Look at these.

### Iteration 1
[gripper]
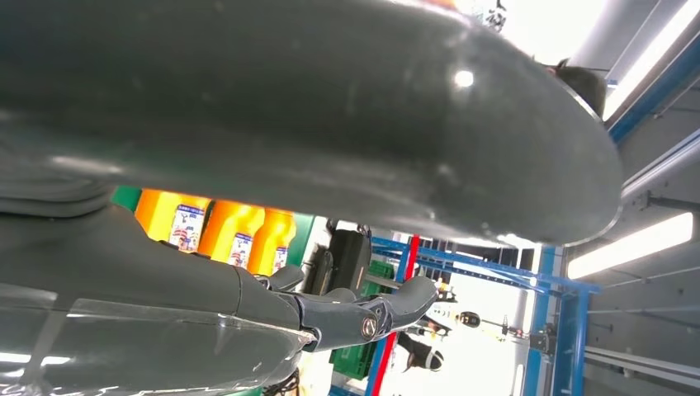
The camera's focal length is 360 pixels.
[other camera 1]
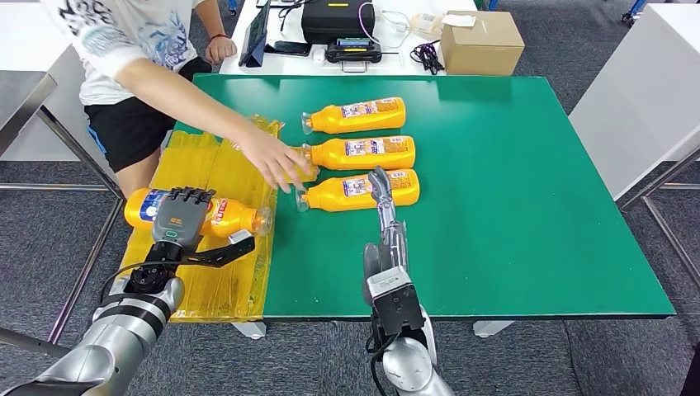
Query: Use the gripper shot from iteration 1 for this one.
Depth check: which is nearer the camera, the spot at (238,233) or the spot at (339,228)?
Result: spot at (238,233)

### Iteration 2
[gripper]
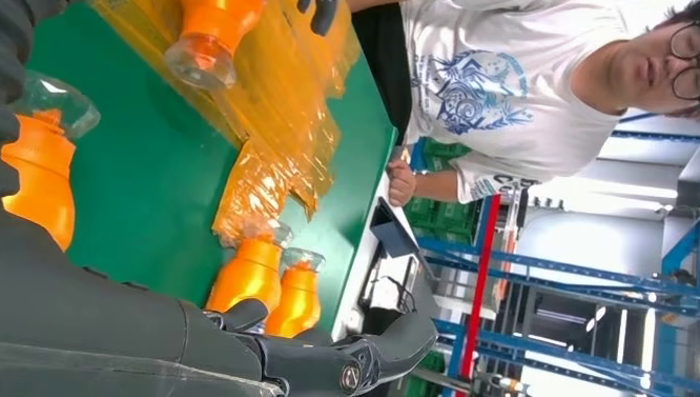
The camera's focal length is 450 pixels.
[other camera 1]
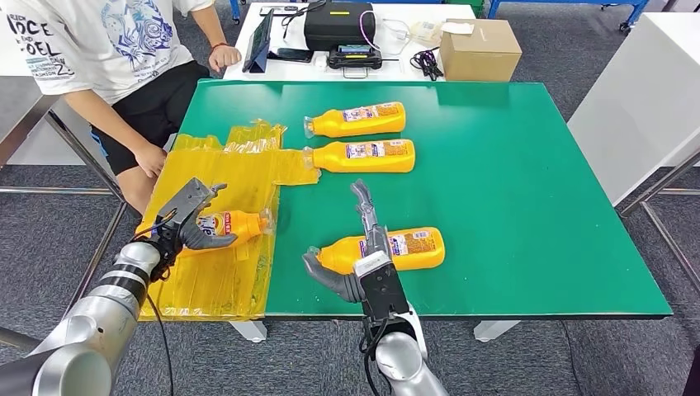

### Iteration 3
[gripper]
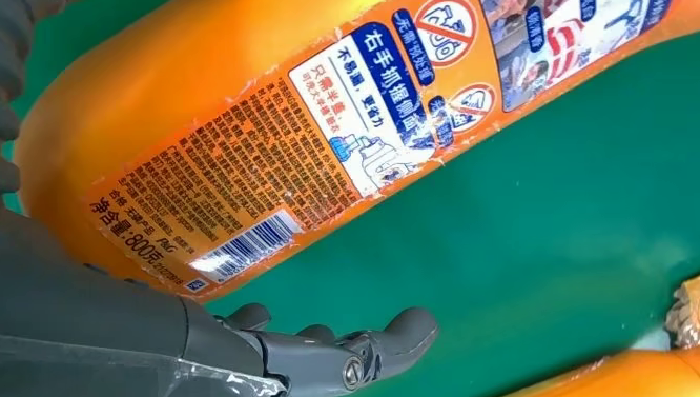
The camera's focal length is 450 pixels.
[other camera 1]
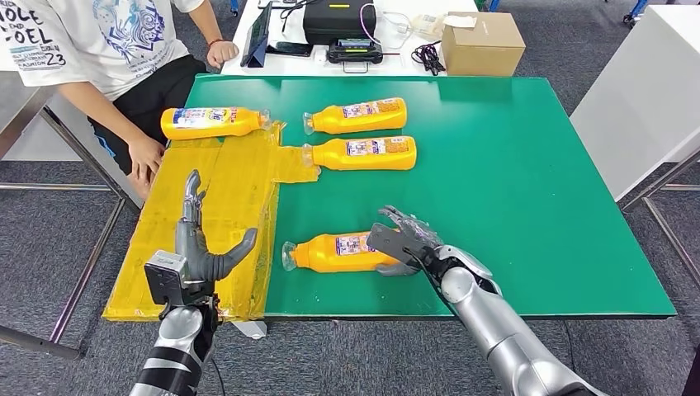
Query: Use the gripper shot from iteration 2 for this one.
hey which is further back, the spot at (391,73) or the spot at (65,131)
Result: spot at (391,73)
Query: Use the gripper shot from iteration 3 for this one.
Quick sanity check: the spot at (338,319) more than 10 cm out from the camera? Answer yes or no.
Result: yes
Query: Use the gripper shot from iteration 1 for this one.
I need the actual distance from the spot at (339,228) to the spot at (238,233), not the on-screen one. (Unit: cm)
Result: 56.8
